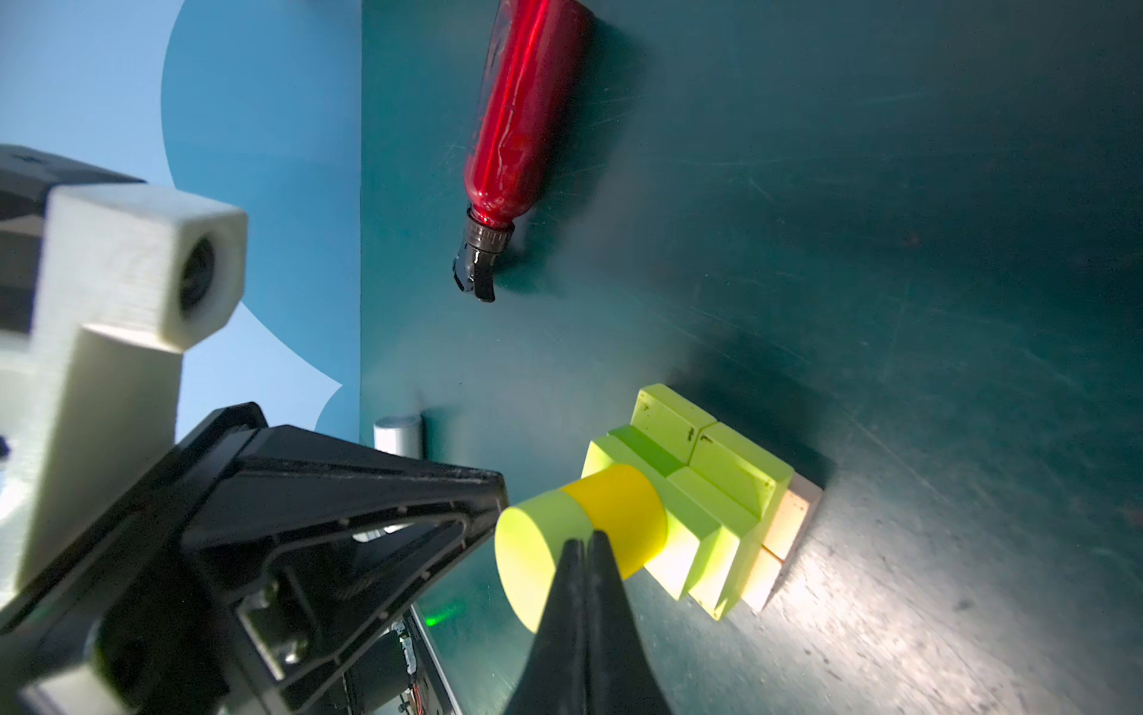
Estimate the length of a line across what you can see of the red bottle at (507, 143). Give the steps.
Actual size ≈ 4.1 cm
Endpoints: (476, 134), (548, 156)
Apparent size = √((548 − 476)² + (156 − 134)²) = 75 px
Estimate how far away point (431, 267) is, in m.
0.395
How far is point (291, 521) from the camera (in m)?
0.099
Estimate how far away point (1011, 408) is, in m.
0.108
